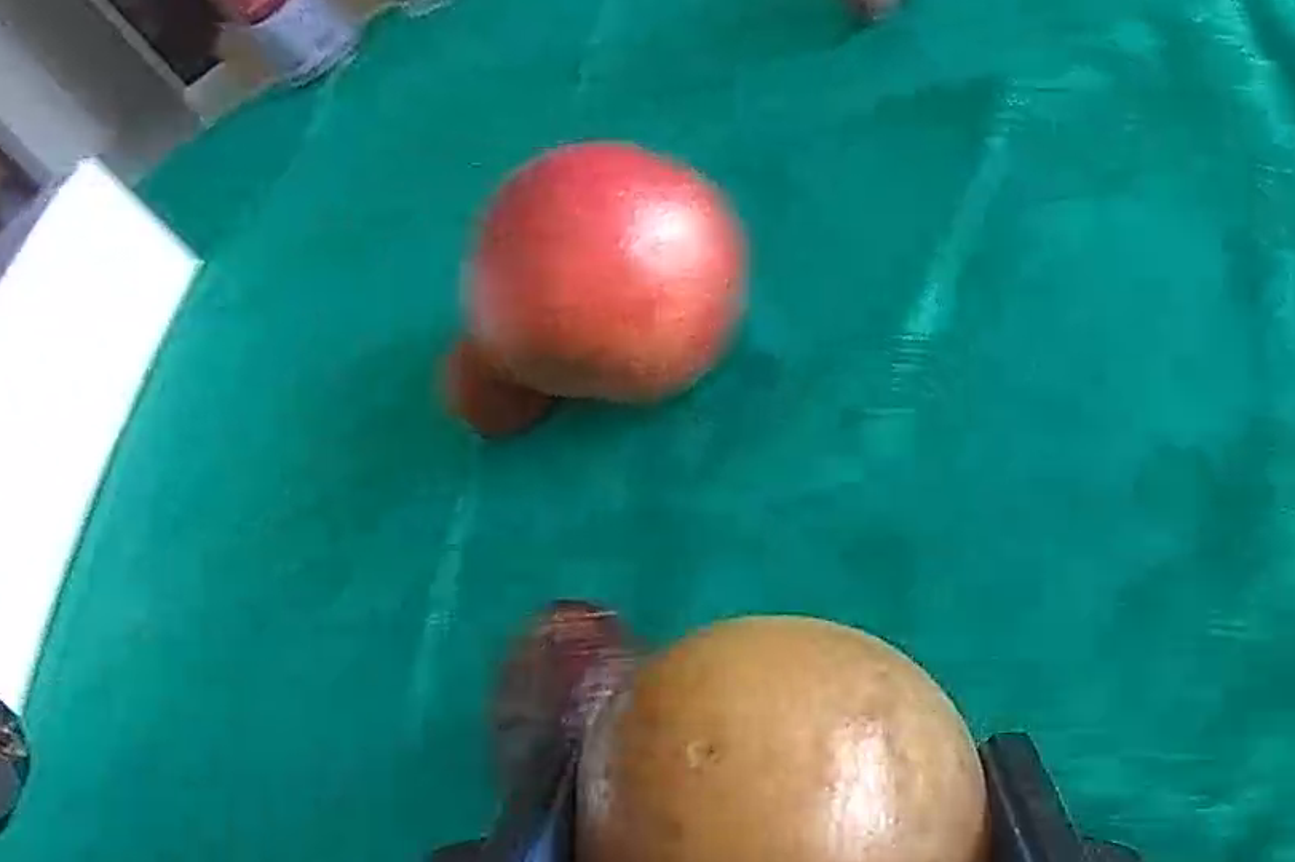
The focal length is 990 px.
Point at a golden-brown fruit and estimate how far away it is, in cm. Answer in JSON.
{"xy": [783, 824], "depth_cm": 8.5}
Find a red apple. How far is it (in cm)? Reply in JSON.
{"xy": [607, 292], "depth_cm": 20.4}
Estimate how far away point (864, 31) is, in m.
0.305
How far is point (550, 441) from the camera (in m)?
0.258
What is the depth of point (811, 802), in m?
0.086
